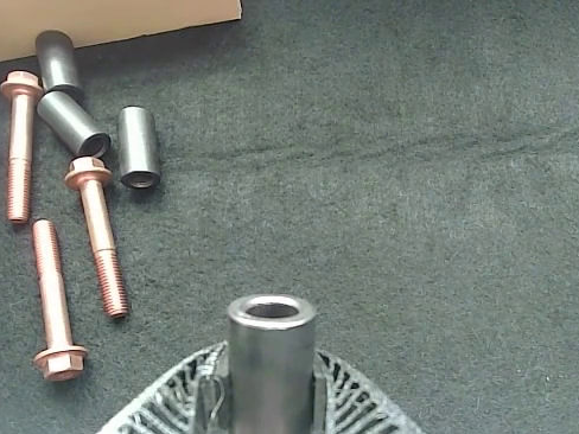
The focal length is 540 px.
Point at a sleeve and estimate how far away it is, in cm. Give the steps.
Pixel: (272, 410)
Opposite edges: (228, 383), (315, 387)
Size in the image = sqrt((315 - 228)**2 + (387 - 383)**2) = 87 px
True size ~ 1.9 cm
Distance = focal length * true size / size in the image = 540 * 1.9 / 87 = 11.8 cm
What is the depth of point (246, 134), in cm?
26.7
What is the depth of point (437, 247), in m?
0.240
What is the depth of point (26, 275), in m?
0.253
